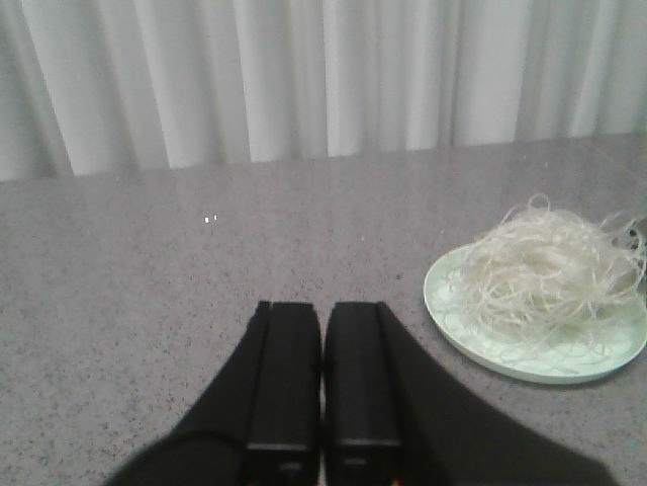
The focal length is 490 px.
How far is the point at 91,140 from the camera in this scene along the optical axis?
2.565 feet

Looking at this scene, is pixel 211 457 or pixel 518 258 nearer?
pixel 211 457

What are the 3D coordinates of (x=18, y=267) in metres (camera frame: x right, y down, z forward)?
(-0.354, 0.055, 0.579)

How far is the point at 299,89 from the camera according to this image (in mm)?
770

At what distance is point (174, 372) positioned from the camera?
1.388 feet

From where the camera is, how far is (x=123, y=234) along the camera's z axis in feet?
2.067

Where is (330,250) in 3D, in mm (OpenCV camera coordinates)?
(7, 34, 564)

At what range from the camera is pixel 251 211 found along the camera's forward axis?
2.168 ft

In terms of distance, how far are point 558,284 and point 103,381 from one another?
377 millimetres

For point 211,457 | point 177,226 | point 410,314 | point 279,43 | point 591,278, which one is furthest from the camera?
point 279,43

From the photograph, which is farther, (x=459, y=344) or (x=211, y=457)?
(x=459, y=344)

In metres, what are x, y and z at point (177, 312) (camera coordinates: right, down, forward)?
(-0.145, 0.090, 0.490)

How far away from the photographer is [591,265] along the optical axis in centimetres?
39.2

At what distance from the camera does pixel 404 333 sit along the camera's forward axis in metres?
0.099

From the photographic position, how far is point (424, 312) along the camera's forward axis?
1.520ft

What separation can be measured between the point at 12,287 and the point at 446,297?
462 millimetres

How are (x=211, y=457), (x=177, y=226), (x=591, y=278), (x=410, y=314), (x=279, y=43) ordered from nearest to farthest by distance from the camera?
1. (x=211, y=457)
2. (x=591, y=278)
3. (x=410, y=314)
4. (x=177, y=226)
5. (x=279, y=43)

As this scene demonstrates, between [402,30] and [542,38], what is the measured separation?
216 mm

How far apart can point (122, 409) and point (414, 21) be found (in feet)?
2.008

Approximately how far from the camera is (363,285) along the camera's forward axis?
1.657 ft

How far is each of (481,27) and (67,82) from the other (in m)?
0.614

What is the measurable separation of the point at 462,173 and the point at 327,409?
66.9cm

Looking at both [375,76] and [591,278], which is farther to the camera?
[375,76]
